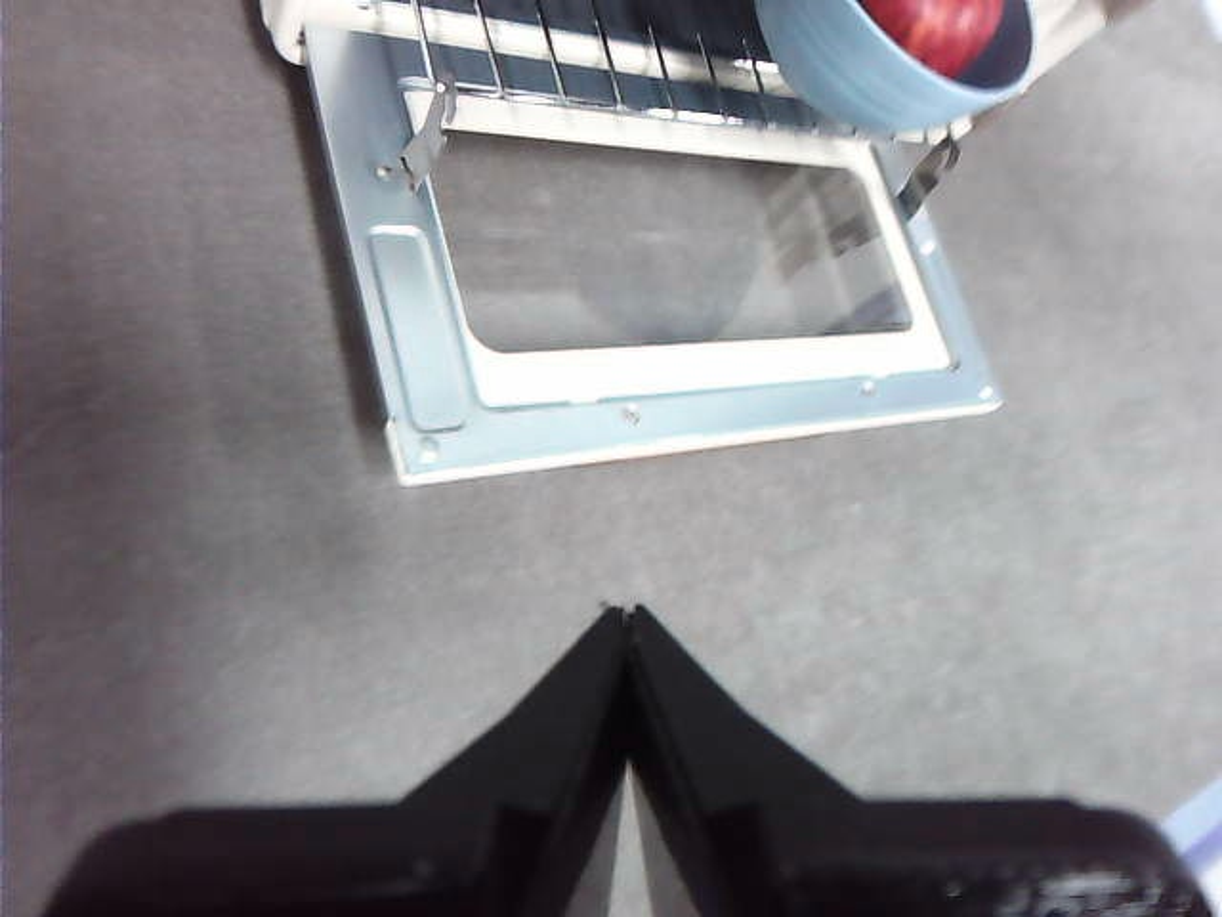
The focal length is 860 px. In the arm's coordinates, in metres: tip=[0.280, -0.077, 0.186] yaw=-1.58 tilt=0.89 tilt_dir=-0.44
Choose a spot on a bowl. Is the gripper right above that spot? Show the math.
Bowl: at (837, 58)
Going straight down, the gripper lands at: (365, 769)
Error right in the picture ≈ 0.119 m
Error up in the picture ≈ 0.243 m
Picture right, in the arm's axes = (cos(yaw), sin(yaw)) = (cos(-1.58), sin(-1.58)) = (-0.009, -1.000)
Picture up, in the arm's axes = (-sin(yaw), cos(yaw)) = (1.000, -0.009)
Move = error right · picture right + error up · picture up = 0.119 · (-0.009, -1.000) + 0.243 · (1.000, -0.009) = (0.242, -0.121) m
Target = tip + move = (0.280, -0.077) + (0.242, -0.121) = (0.522, -0.198) m
Distance to move = √(0.242² + (-0.121)²) = 0.271 m
Lined up (within 0.02 m)? 0.271 ≥ 0.02, so no
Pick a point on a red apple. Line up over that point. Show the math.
Red apple: at (944, 33)
Going straight down, the gripper lands at: (365, 769)
Error right in the picture ≈ 0.168 m
Error up in the picture ≈ 0.273 m
Picture right, in the arm's axes = (cos(yaw), sin(yaw)) = (cos(-1.58), sin(-1.58)) = (-0.009, -1.000)
Picture up, in the arm's axes = (-sin(yaw), cos(yaw)) = (1.000, -0.009)
Move = error right · picture right + error up · picture up = 0.168 · (-0.009, -1.000) + 0.273 · (1.000, -0.009) = (0.271, -0.170) m
Target = tip + move = (0.280, -0.077) + (0.271, -0.170) = (0.551, -0.247) m
Distance to move = √(0.271² + (-0.170)²) = 0.320 m
Lined up already (within 0.02 m)? 0.320 ≥ 0.02, so no
